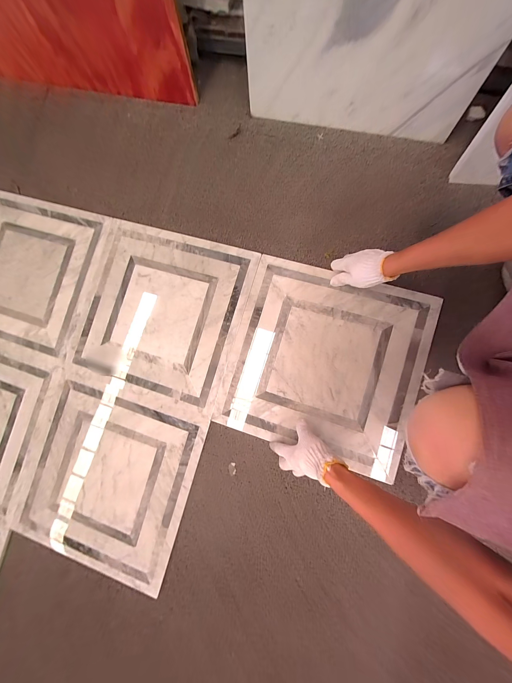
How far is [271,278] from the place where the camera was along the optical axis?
21.54 inches

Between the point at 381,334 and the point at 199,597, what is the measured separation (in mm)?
696

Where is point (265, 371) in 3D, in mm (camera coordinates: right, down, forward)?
(22, 67, 532)

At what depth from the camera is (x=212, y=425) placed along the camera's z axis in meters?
0.54

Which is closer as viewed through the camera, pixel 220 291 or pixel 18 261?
pixel 220 291

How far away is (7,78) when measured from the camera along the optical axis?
0.71 meters

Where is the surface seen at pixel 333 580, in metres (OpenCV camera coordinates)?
(0.162, 0.498, 0.493)

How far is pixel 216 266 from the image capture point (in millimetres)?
567

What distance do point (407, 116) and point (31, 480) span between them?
46.90 inches

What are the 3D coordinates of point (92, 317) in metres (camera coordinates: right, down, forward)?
(-0.412, -0.059, 0.598)

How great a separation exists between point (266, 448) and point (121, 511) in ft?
1.20

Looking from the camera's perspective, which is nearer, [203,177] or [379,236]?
[379,236]

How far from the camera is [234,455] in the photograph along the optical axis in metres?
0.53

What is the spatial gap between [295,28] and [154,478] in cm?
95.8

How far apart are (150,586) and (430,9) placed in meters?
1.18

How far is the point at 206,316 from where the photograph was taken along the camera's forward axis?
22.02 inches

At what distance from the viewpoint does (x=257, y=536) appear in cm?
51.3

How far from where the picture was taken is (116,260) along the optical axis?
0.60 metres

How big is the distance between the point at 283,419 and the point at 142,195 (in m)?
0.66

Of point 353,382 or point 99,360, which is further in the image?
point 99,360

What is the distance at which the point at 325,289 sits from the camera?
52.8 centimetres
